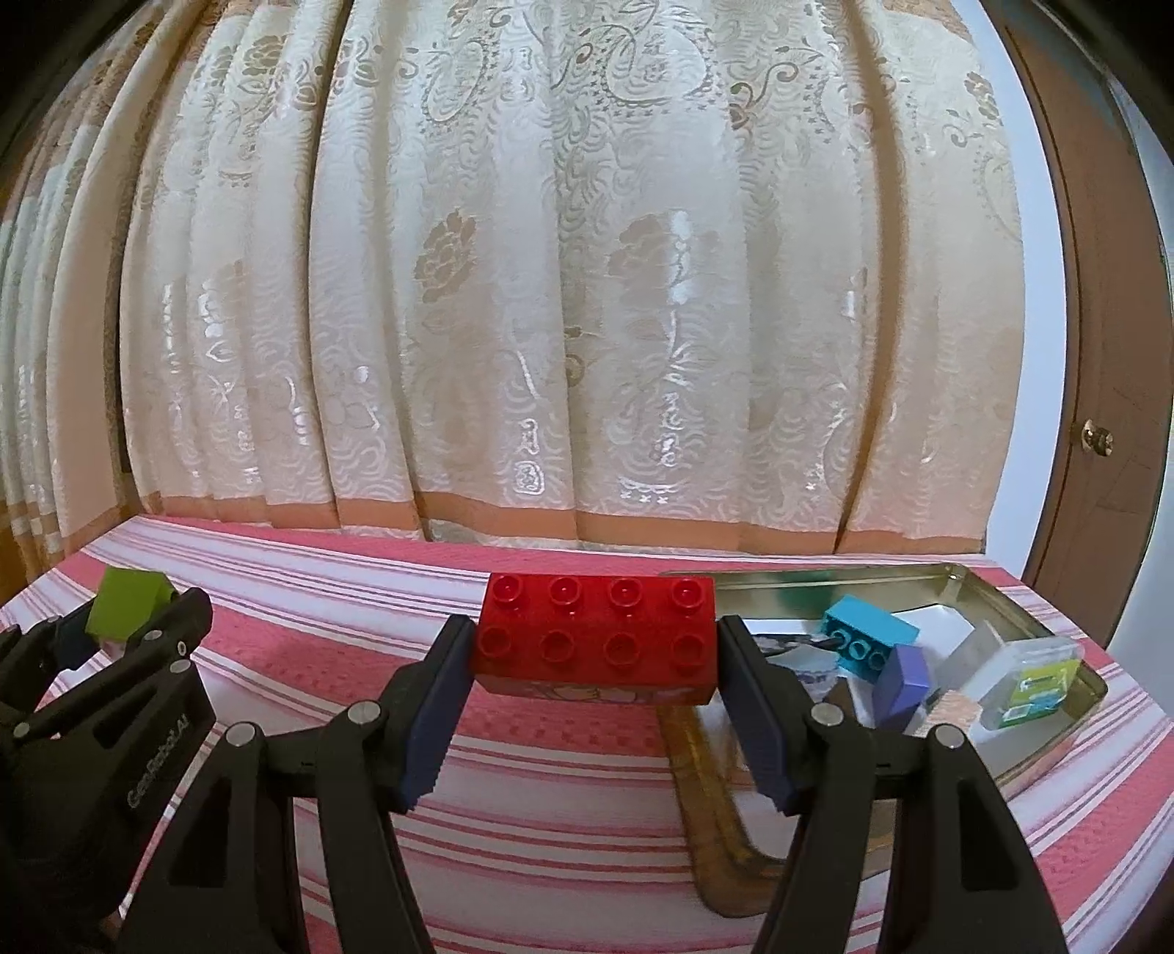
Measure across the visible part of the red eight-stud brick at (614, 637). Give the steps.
Real span ≈ 5.9 cm
Endpoints: (475, 635), (716, 640)
Span in pixels = √((716 − 475)² + (640 − 635)²) = 241 px
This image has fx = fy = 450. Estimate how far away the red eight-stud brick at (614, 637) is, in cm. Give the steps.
Distance from the camera = focal length × real span / span in pixels = 450 × 5.9 / 241 = 11.0 cm
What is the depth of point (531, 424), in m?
0.374
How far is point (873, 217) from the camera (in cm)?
30.1
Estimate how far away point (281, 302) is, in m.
0.313
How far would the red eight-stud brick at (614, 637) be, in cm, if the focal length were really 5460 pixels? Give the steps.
Distance from the camera = focal length × real span / span in pixels = 5460 × 5.9 / 241 = 133.7 cm
